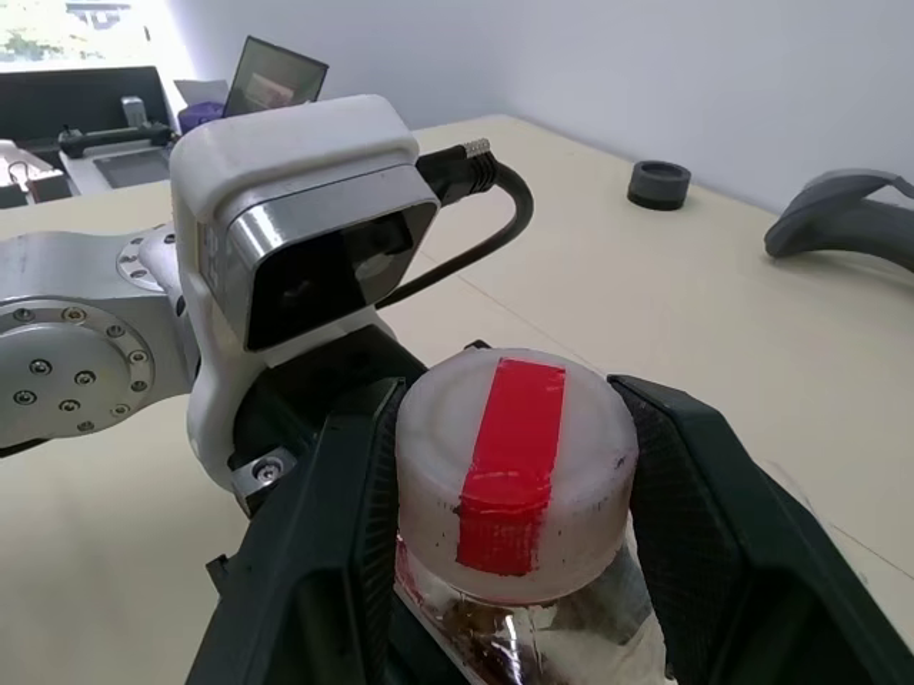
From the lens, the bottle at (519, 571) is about 7.9 centimeters away.
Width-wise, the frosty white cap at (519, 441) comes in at 3.4 centimeters.
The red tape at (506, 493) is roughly 1.1 centimeters across.
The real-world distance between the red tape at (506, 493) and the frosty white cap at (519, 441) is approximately 1.0 centimeters.
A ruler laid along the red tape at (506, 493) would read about 3.4 centimeters.
